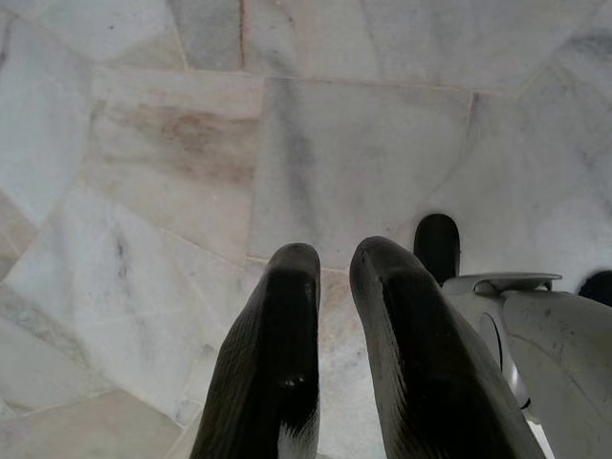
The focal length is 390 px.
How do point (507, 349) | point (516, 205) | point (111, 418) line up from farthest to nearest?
point (111, 418)
point (516, 205)
point (507, 349)

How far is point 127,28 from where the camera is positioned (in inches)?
29.11

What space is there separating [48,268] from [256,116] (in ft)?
1.702

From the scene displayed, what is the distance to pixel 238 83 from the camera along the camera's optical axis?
70.0cm

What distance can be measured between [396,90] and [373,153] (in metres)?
0.110

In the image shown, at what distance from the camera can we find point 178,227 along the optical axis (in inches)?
28.86

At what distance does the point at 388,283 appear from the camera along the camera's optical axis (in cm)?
7.3

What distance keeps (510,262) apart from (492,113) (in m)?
0.245

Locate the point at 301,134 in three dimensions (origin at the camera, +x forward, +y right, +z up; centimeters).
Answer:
(68.4, -1.0, 16.2)

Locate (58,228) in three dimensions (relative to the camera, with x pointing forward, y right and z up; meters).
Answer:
(0.779, -0.492, 0.000)

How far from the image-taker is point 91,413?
78.7cm

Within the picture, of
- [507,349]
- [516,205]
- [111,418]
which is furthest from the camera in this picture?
[111,418]

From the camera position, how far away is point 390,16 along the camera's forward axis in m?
0.653

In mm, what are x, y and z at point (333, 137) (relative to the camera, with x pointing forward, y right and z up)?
(675, 44, 155)

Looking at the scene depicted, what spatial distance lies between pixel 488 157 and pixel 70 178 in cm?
77.1

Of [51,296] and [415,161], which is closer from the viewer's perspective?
[415,161]

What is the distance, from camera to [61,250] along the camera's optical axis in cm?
78.0

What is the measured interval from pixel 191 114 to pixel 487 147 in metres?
0.516

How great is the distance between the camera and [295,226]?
69.4 cm

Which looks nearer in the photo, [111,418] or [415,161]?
[415,161]

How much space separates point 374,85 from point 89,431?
0.860 metres

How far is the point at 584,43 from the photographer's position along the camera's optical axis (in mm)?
618

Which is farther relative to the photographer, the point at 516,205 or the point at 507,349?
the point at 516,205
